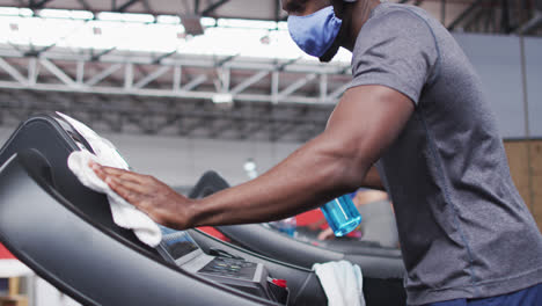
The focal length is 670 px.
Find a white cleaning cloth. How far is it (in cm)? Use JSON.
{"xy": [100, 186], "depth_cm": 102.1}
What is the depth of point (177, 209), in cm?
100.7
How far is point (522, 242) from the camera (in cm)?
108.3
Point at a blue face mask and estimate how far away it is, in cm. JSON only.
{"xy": [315, 30], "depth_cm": 121.3}
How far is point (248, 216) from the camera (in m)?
0.981
